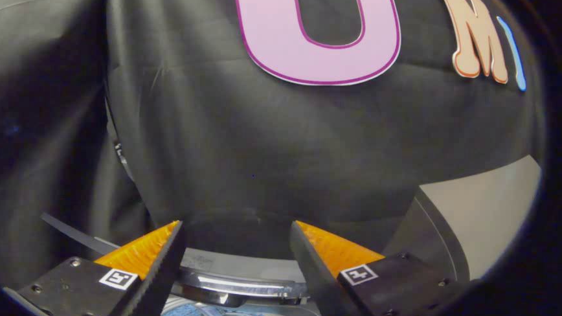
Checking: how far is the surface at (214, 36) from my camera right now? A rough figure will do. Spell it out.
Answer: two hundred twenty-four millimetres
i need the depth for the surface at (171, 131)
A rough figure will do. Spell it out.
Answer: two hundred eighty-nine millimetres
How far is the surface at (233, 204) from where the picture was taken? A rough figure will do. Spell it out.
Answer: three hundred thirty-eight millimetres
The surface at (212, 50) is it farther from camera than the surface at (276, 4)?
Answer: yes
